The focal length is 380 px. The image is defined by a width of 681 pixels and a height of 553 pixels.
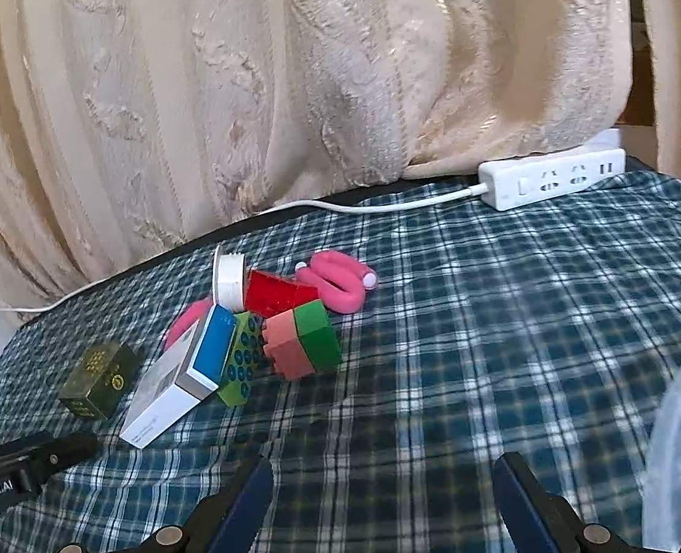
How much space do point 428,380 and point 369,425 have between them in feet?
0.140

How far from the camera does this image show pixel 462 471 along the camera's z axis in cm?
15.1

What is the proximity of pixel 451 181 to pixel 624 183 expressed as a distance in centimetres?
20.3

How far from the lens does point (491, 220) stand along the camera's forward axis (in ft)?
1.100

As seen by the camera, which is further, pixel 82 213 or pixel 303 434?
pixel 82 213

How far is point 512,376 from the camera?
18.6 cm

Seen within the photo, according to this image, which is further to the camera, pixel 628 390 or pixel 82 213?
pixel 82 213

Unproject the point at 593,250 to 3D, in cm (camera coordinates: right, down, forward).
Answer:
(20.0, -3.1, 25.9)

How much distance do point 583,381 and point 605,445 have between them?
4.1 centimetres

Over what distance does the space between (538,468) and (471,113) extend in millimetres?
383

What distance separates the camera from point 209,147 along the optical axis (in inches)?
17.55

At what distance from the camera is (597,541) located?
0.052 meters

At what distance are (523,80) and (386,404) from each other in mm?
340

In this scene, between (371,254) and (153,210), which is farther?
(153,210)

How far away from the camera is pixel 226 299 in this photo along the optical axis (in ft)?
0.966

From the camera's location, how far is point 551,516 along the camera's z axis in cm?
6.3

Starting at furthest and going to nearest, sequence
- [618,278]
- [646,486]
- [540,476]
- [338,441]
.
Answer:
[618,278] > [338,441] > [540,476] > [646,486]

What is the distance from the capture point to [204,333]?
21.2 centimetres

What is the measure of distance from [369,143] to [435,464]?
32.5cm

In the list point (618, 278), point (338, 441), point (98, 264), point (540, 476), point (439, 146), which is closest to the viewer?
point (540, 476)

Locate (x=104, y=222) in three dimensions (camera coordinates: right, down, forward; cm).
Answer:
(-36.4, -10.1, 50.5)

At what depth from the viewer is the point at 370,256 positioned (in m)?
0.336

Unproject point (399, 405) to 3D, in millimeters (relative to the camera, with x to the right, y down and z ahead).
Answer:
(31, 69, 194)
